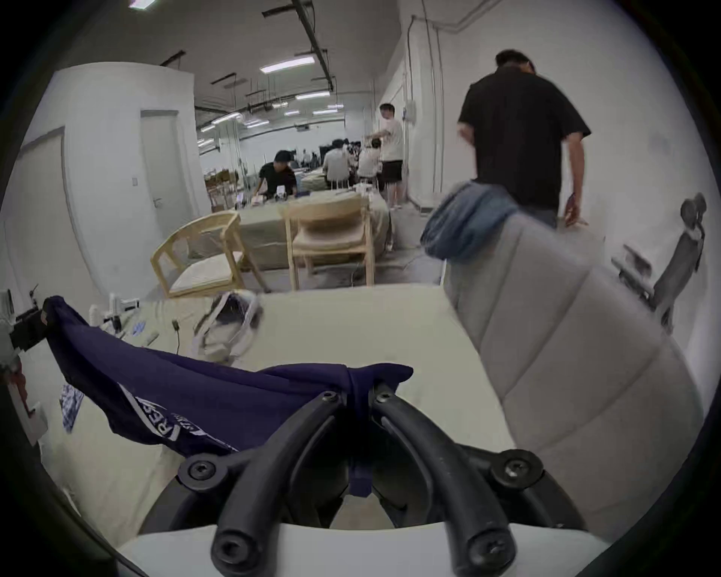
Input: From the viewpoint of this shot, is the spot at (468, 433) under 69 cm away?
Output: Yes.
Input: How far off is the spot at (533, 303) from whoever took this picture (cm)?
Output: About 27.1 cm.
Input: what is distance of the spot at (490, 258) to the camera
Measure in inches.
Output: About 15.0 in.
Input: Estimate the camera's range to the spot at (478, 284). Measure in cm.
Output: About 44.0 cm.
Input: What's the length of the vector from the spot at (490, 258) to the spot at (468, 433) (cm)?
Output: About 36.9 cm.
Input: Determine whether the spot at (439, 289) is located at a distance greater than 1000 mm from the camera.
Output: No.
